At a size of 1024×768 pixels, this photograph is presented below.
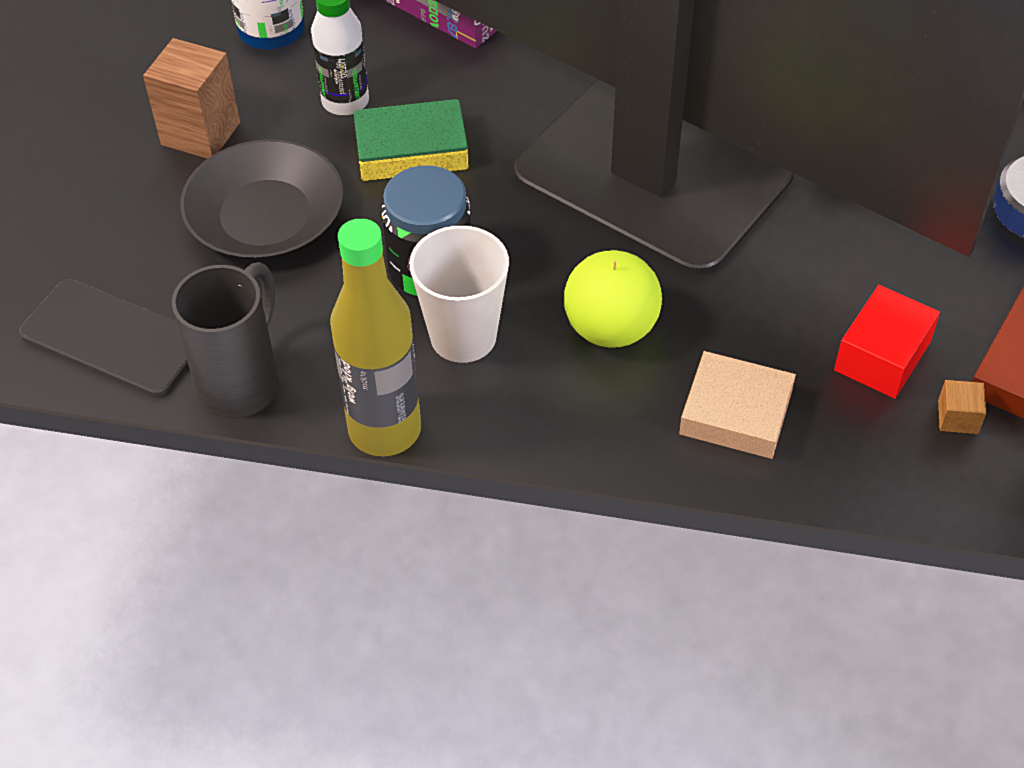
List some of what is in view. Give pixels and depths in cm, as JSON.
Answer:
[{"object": "block", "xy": [192, 98], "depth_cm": 142.2}, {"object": "box", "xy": [737, 404], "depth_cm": 127.2}]

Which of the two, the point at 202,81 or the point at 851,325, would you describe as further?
the point at 202,81

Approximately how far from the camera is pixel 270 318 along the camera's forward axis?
1.324 metres

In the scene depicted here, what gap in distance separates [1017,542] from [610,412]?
33.4cm

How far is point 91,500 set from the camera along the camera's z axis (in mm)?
2303

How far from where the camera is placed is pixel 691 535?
225.5cm

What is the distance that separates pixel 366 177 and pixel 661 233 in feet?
0.910

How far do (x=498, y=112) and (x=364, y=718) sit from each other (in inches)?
36.47

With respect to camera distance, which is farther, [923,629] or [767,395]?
[923,629]

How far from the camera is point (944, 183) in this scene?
1.246m

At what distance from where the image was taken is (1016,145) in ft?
4.854

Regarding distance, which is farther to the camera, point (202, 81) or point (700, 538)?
point (700, 538)

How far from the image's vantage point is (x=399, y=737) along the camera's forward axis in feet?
6.805

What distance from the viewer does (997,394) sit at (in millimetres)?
1286

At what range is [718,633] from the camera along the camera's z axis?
2.161 metres

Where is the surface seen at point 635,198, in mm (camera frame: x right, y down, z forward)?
(112, -168, 1430)

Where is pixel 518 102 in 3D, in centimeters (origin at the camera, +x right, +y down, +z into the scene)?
(0.6, -27.1, 152.2)

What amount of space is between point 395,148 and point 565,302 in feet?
0.807
